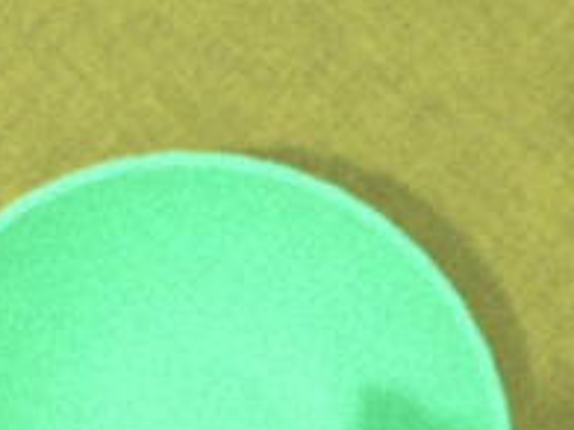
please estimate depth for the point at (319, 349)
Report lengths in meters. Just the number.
0.259
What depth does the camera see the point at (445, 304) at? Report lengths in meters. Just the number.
0.224
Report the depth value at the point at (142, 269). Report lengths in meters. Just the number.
0.252
